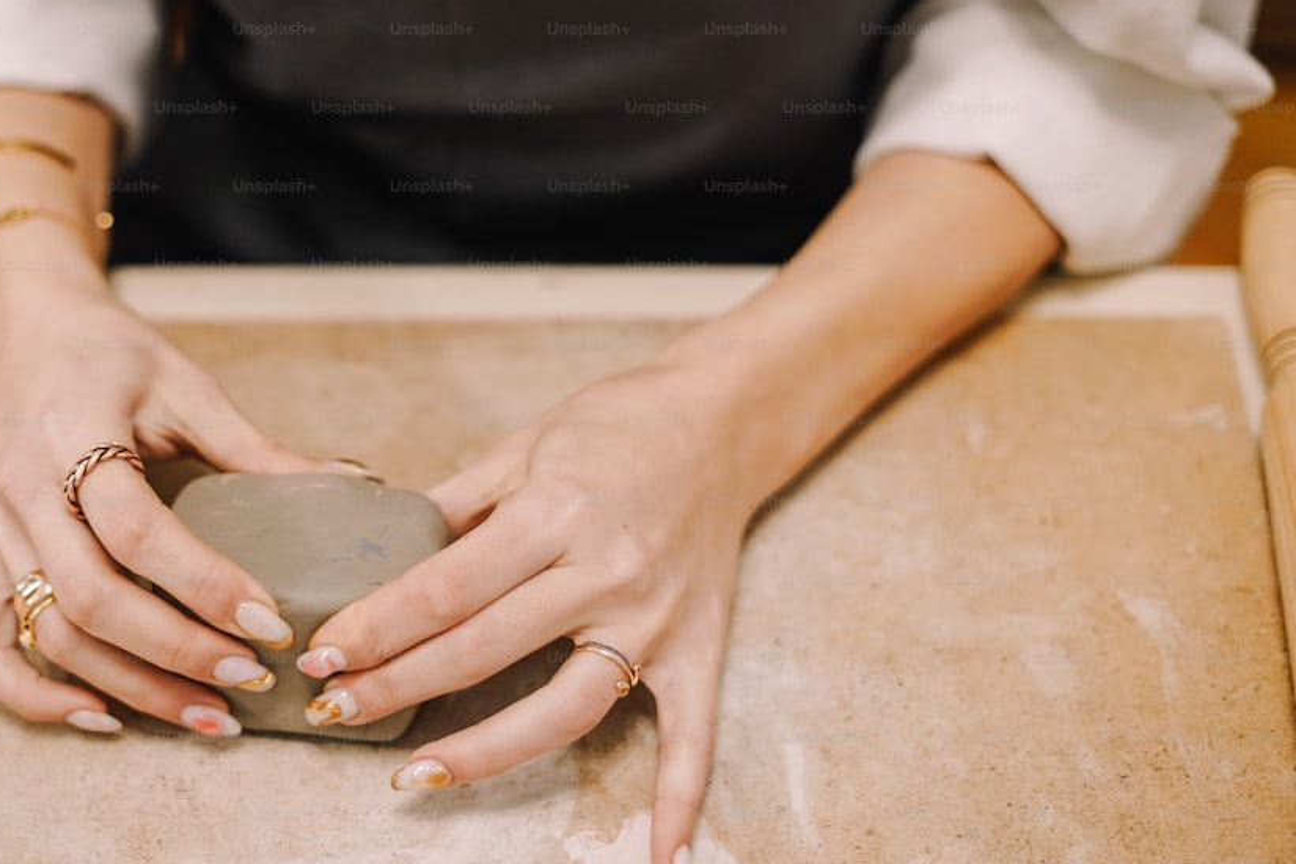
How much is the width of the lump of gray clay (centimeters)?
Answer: 8.3 cm
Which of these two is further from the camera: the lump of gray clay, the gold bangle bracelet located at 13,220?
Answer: The gold bangle bracelet
